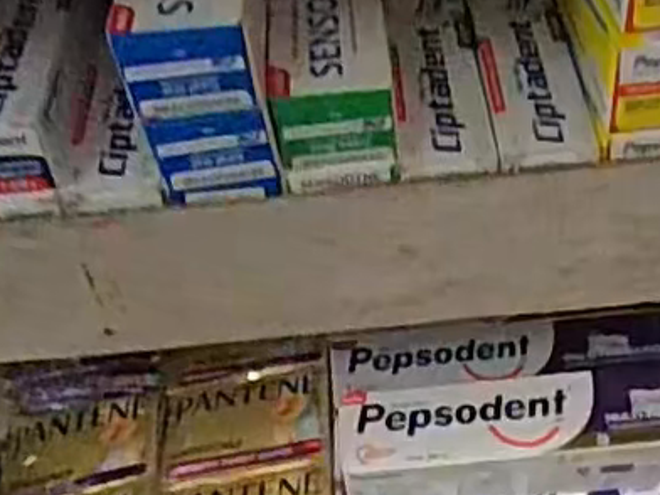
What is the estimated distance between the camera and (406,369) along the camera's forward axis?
20.96 inches

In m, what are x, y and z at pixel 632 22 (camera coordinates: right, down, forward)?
(0.106, -0.079, 0.344)

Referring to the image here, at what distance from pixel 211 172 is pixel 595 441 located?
0.701ft

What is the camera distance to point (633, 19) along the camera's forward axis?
1.126ft

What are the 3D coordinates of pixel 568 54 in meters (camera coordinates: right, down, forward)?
(0.101, -0.082, 0.417)

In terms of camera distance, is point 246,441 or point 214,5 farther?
point 246,441

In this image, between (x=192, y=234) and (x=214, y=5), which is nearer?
(x=214, y=5)

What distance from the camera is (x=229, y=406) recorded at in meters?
0.552

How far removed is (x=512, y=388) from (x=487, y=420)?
23 millimetres

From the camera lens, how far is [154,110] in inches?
13.75

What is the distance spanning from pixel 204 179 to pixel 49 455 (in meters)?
0.259

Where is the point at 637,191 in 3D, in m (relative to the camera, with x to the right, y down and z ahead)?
(0.121, -0.022, 0.384)

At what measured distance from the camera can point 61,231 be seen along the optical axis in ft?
1.288

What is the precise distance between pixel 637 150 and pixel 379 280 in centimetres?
11.5

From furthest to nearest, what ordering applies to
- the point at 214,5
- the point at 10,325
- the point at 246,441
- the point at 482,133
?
the point at 246,441 → the point at 10,325 → the point at 482,133 → the point at 214,5

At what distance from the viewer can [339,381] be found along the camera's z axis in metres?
0.533

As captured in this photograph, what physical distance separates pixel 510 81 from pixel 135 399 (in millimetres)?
290

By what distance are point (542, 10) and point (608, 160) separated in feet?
0.327

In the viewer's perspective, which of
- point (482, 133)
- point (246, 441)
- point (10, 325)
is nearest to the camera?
point (482, 133)

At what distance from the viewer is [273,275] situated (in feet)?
1.326

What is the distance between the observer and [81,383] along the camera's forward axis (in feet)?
1.929

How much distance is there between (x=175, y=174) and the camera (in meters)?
0.372

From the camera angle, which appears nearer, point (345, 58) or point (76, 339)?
point (345, 58)
